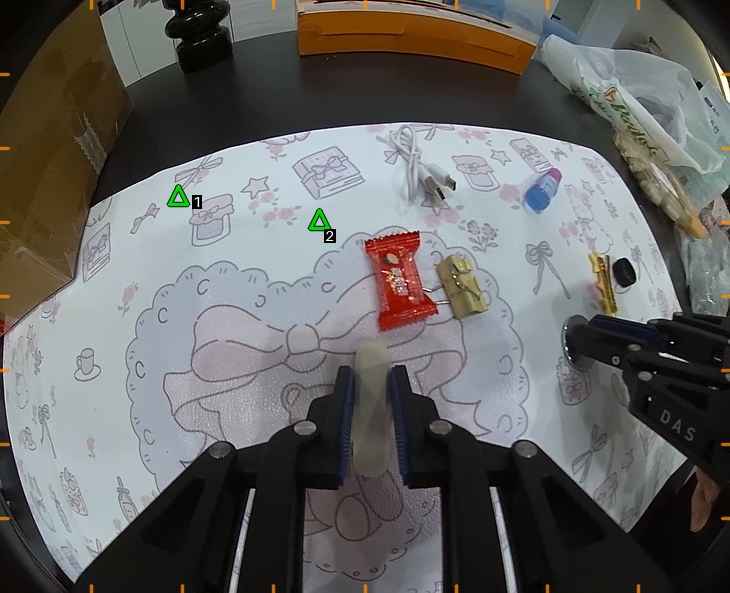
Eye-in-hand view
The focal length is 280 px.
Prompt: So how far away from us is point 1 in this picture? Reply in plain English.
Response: It's roughly 15.1 cm from the lens.

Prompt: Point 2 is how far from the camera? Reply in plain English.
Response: I'd estimate 15.3 cm.

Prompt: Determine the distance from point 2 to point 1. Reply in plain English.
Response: Approximately 10.8 cm.

